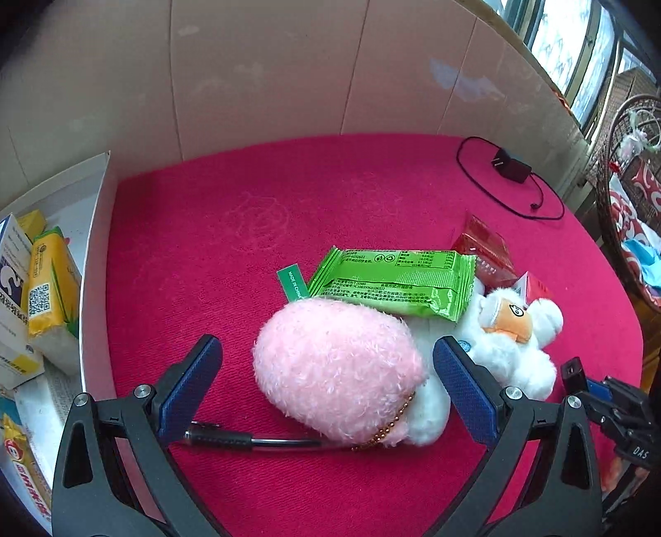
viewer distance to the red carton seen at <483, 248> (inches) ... 5.7
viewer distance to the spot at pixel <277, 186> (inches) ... 8.3
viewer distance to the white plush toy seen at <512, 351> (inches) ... 3.5
